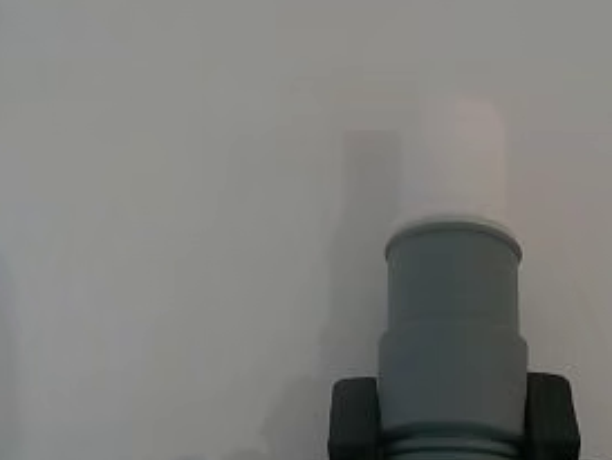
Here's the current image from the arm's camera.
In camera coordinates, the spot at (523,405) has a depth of 15.2 centimetres.
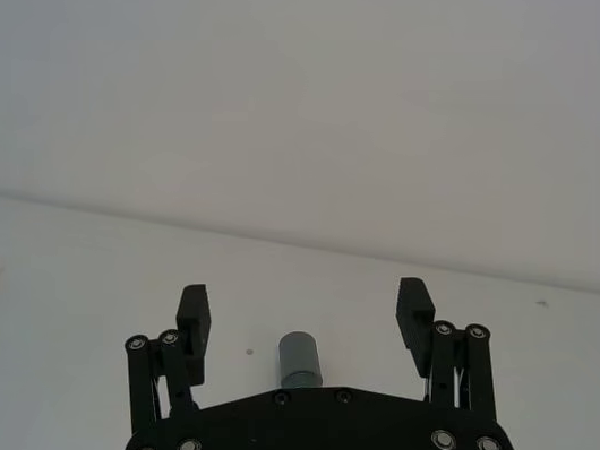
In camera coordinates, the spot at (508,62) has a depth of 34.8 centimetres.
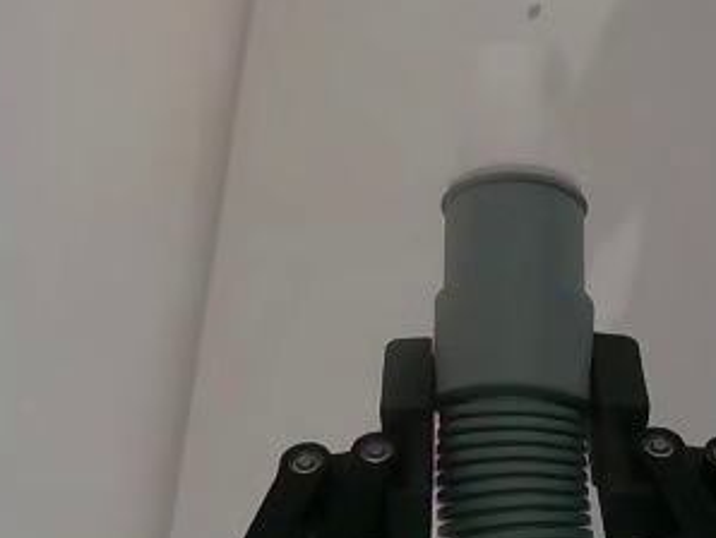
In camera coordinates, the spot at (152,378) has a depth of 38.9 centimetres.
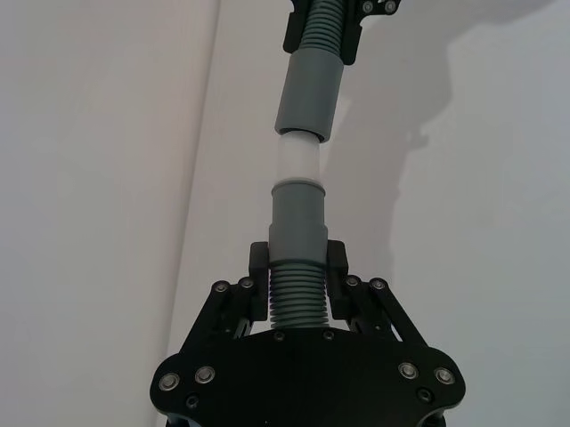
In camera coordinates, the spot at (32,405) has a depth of 27.6 centimetres.
